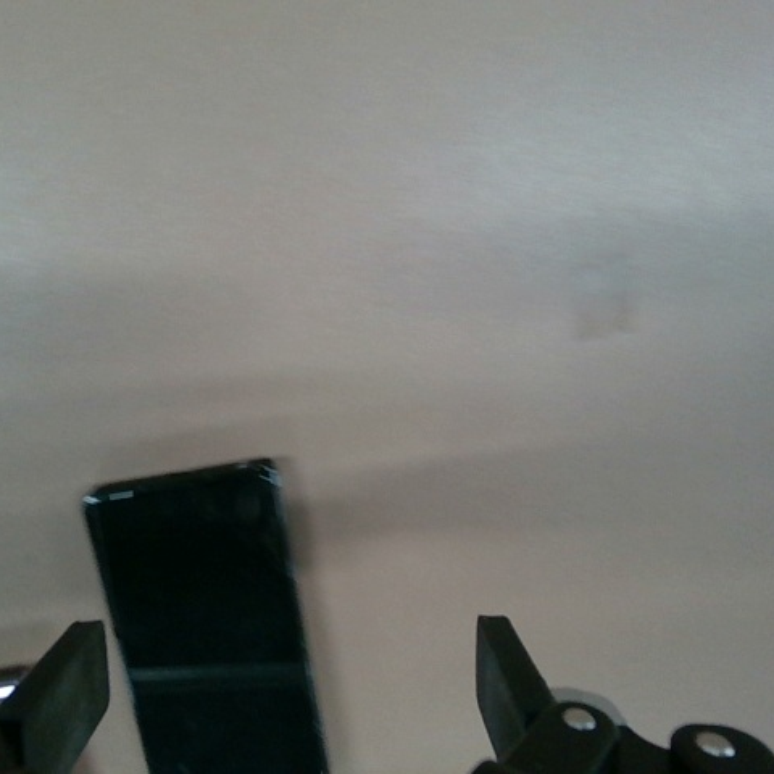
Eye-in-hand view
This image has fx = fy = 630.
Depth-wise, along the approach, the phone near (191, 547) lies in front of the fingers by 6cm.
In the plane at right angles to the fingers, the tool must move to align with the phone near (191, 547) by 4cm to the left and 0cm up.
